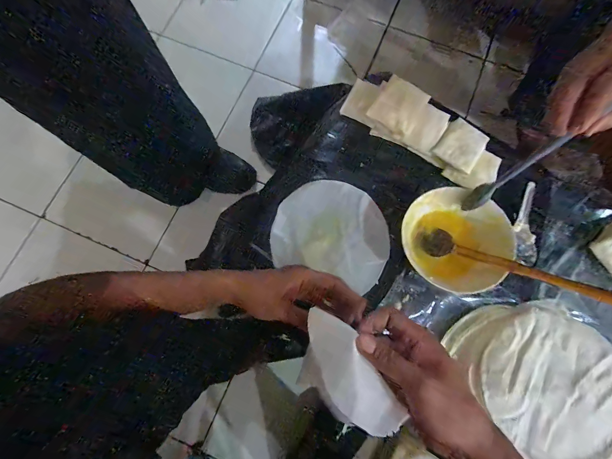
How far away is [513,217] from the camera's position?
1.539ft

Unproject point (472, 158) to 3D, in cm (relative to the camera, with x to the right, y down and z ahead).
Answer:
(26.2, -11.1, 44.9)

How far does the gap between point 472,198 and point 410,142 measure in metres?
0.131

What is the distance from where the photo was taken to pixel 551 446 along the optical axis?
36.1 cm

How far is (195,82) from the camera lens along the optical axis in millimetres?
911

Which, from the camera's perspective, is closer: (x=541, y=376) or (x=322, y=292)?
(x=322, y=292)

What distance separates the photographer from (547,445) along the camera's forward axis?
36.1 centimetres

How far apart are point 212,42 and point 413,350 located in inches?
39.26

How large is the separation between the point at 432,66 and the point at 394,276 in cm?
69.8

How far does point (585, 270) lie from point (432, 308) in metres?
0.248

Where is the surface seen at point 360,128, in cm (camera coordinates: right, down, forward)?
(9.6, -17.6, 50.1)

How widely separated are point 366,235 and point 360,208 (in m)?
0.046

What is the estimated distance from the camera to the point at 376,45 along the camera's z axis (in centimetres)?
82.7

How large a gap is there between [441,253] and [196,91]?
2.911 feet

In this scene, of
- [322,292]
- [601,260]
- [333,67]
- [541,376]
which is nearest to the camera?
[322,292]

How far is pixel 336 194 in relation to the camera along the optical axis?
0.472 m

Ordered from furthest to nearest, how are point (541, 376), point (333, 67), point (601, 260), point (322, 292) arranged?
point (333, 67)
point (601, 260)
point (541, 376)
point (322, 292)

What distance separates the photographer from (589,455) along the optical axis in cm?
36.0

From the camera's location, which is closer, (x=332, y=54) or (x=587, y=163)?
(x=587, y=163)

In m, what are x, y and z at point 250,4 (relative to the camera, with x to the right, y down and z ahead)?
(-0.165, -0.672, 0.854)

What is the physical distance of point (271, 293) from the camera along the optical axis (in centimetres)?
33.5

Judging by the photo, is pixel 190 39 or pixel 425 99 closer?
pixel 425 99

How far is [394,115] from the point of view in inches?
17.58
